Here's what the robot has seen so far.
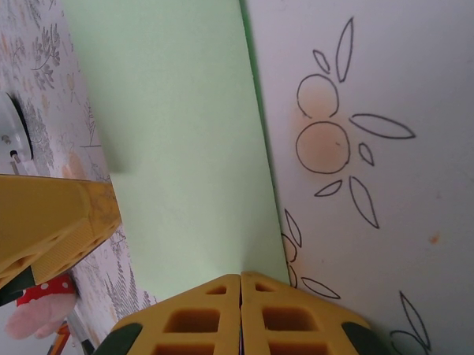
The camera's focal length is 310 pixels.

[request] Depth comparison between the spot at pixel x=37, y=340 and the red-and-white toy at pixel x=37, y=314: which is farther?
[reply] The spot at pixel x=37, y=340
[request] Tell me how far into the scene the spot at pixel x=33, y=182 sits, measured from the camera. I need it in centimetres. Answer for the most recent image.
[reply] About 11.0 centimetres
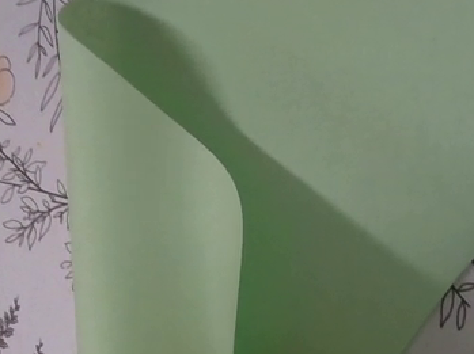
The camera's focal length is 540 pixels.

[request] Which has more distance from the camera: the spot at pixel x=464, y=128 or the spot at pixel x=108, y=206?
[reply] The spot at pixel x=108, y=206
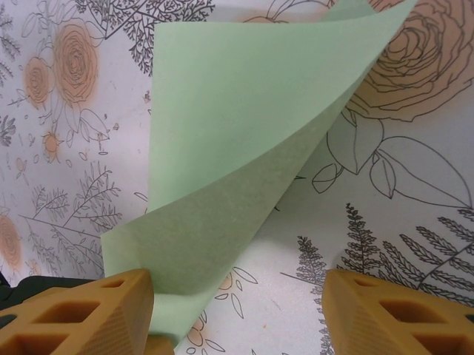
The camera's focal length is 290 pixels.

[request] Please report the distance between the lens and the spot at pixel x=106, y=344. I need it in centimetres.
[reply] About 6.4 centimetres
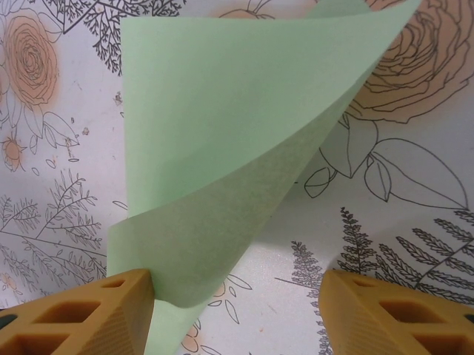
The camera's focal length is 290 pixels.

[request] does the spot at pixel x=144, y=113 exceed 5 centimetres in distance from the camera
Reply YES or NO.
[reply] YES
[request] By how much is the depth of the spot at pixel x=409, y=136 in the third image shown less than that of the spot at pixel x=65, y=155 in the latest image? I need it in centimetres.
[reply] 6.2 centimetres
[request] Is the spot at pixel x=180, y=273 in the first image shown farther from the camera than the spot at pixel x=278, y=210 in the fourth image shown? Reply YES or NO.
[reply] YES
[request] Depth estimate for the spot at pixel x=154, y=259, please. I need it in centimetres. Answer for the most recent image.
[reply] About 9.4 centimetres
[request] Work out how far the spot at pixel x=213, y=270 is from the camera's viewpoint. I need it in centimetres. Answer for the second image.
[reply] About 10.3 centimetres
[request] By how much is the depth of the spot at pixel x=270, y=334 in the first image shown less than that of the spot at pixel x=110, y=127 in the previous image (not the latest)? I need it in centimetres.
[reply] 8.0 centimetres
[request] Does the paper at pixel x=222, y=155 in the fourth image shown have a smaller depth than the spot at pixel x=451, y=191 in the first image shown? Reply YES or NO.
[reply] NO
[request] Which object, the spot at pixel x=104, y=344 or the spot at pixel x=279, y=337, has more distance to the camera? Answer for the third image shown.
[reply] The spot at pixel x=279, y=337
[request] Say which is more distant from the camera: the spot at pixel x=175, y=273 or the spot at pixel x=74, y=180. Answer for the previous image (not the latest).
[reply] The spot at pixel x=74, y=180
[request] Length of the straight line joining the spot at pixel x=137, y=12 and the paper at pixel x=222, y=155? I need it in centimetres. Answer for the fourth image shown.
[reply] About 5.9 centimetres
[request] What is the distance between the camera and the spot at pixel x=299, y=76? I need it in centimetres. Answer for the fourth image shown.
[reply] About 7.5 centimetres
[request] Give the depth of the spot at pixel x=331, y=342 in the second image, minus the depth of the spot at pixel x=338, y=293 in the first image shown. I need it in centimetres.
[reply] 2.3 centimetres
